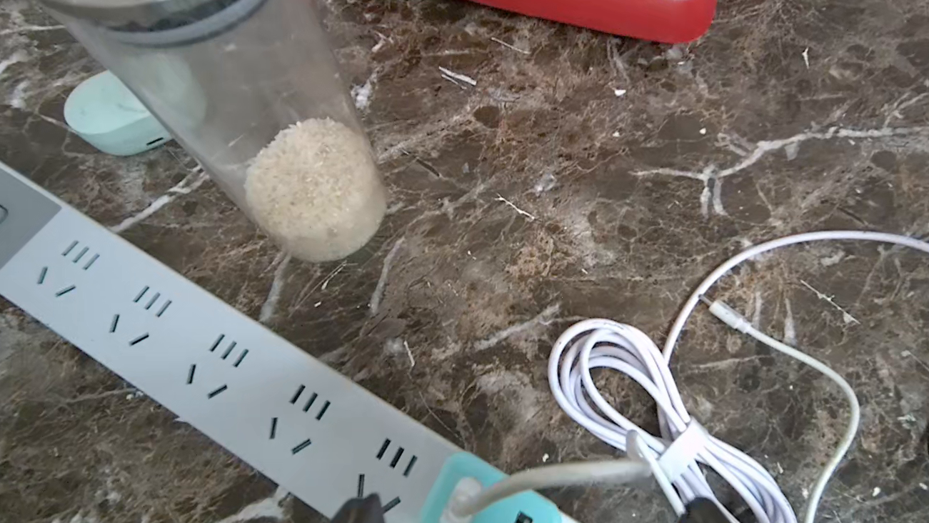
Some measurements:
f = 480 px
(1) If this image were projected onto a see-through screen, is the long white power strip on the left or right for viewers on the projector's side?
A: left
B: right
Solution: A: left
(2) From the wrist camera's view, which side of the long white power strip faces toward the gripper: right or left?
A: left
B: right
Solution: B: right
